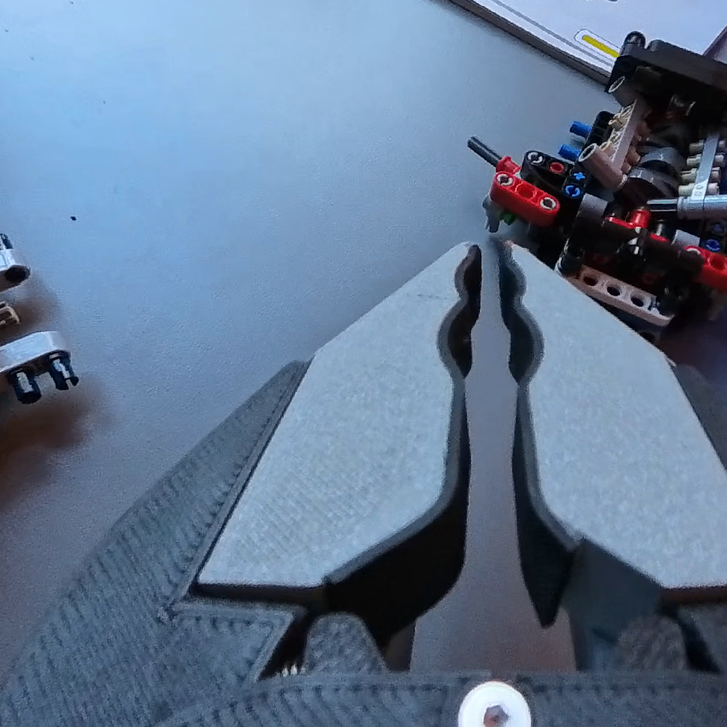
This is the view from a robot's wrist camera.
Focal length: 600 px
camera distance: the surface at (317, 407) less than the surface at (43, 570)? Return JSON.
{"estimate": true}
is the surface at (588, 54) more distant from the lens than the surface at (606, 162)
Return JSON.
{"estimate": true}
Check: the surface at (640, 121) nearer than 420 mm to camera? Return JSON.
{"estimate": true}
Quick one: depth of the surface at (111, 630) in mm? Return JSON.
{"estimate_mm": 70}
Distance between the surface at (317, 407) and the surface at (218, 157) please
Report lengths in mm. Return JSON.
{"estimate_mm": 164}
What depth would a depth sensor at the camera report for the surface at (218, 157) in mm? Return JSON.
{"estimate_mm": 227}
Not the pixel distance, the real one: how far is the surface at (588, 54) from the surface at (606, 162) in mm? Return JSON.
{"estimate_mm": 105}
